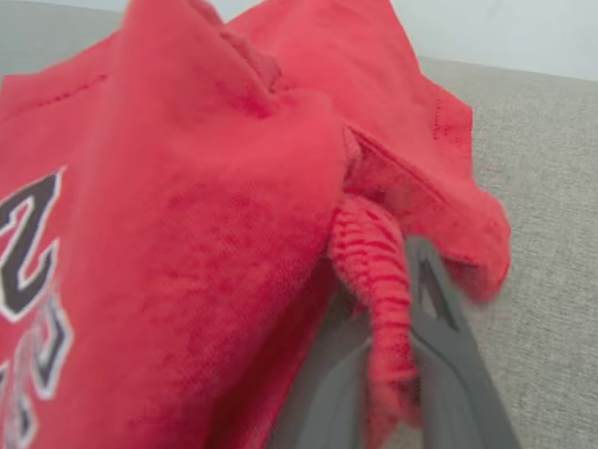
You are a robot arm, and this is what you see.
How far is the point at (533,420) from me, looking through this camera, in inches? 5.4 inches or so.
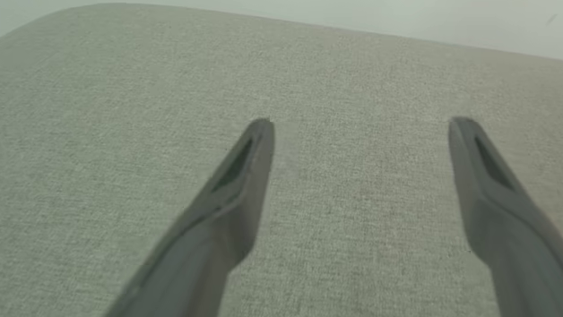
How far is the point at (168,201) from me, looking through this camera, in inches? 9.6 inches or so.
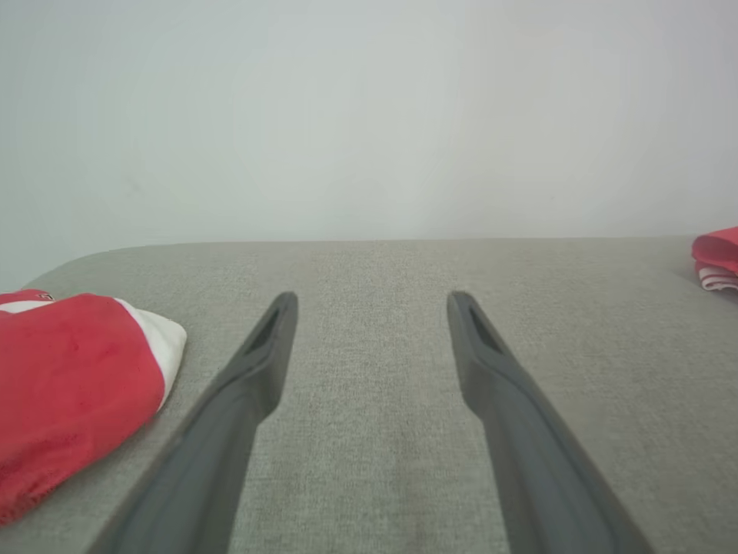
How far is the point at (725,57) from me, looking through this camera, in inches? 17.5 inches or so.
